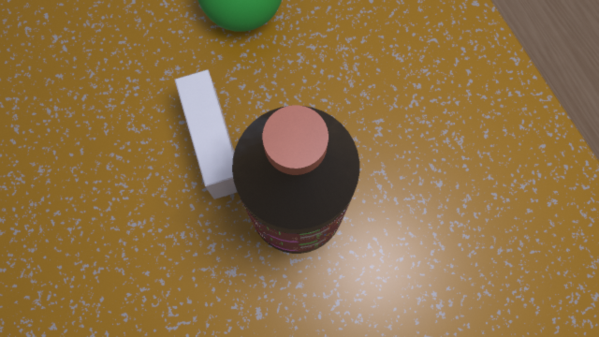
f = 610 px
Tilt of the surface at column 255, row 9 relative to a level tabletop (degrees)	66
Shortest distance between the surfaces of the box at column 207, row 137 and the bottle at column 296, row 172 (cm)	0.6
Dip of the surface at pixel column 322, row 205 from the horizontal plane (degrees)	59
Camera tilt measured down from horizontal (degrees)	76
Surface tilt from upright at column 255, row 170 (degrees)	31
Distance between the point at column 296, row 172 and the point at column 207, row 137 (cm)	15.1
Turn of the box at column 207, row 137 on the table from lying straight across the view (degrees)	72
